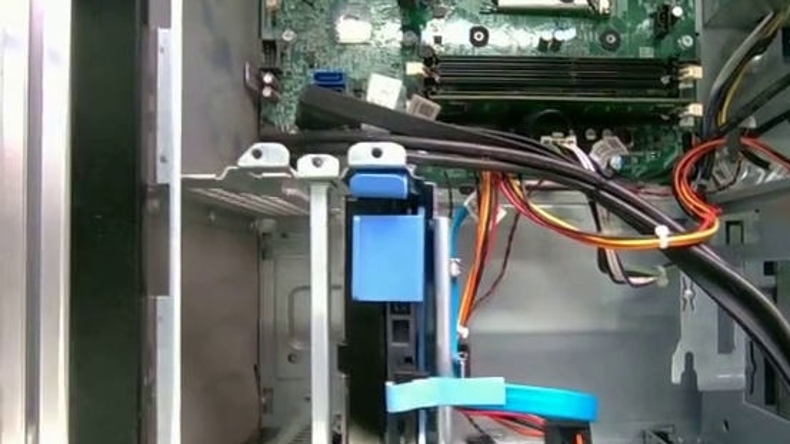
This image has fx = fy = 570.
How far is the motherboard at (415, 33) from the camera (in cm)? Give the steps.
Actual span: about 24.4 cm
Edge pixels: (262, 33), (695, 33)
Apparent span = 695 - 262 = 433 px
Distance from the camera = focal length * actual span / apparent span = 570 * 24.4 / 433 = 32.1 cm
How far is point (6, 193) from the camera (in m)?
0.319
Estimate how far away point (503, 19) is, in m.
0.316
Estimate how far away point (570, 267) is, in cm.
33.3
